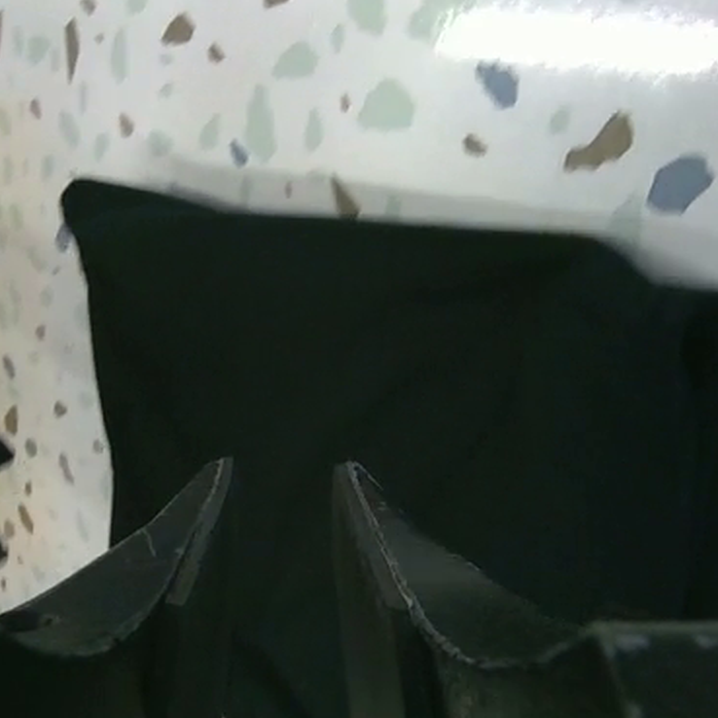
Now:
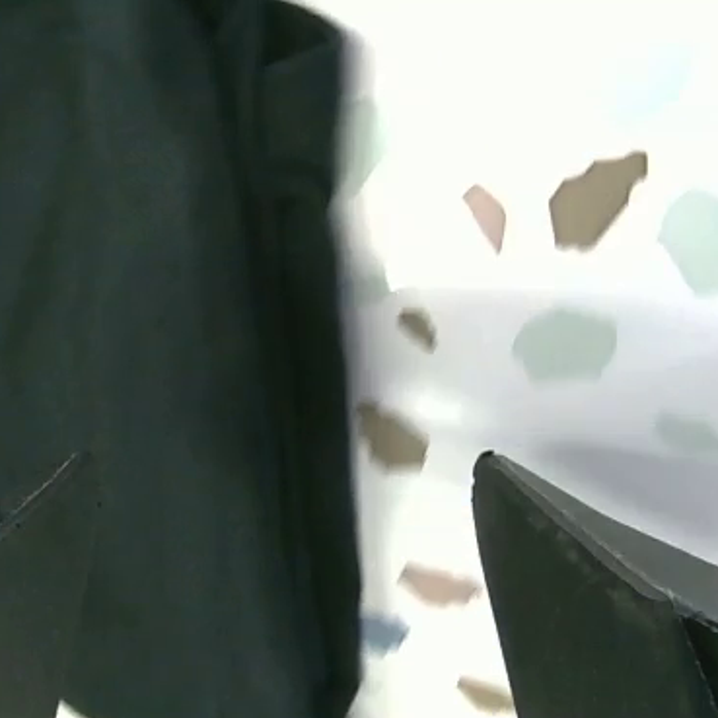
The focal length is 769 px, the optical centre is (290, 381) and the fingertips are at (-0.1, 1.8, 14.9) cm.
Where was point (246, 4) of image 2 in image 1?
out of view
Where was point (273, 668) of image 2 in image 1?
out of view
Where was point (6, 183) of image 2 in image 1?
[418, 415]
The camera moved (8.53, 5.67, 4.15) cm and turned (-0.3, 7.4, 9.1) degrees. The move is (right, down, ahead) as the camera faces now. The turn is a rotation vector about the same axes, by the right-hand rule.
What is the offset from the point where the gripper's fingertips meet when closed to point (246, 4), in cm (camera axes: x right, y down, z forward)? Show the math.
Same point in image 1: out of view, so can't triangulate
Depth by eye ≈ 14.4 cm
Right of the camera = (x − centre x) × depth ÷ focal length = (246 − 290) × 14.4 ÷ 769 = -0.8 cm
Down from the camera = (y − centre y) × depth ÷ focal length = (4 − 381) × 14.4 ÷ 769 = -7.1 cm
From the fingertips = (right, down, depth) − fingertips = (-0.8, -7.1, 14.4) − (-0.1, 1.8, 14.9) = (-0.7, -8.9, -0.5) cm
Between the fingers? no
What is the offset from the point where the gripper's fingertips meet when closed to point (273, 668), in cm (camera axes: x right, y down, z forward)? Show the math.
Same point in image 1: out of view, so can't triangulate
Depth by eye ≈ 20.1 cm
Right of the camera = (x − centre x) × depth ÷ focal length = (273 − 290) × 20.1 ÷ 769 = -0.4 cm
Down from the camera = (y − centre y) × depth ÷ focal length = (668 − 381) × 20.1 ÷ 769 = 7.5 cm
From the fingertips = (right, down, depth) − fingertips = (-0.4, 7.5, 20.1) − (-0.1, 1.8, 14.9) = (-0.3, 5.7, 5.2) cm
Between the fingers? no
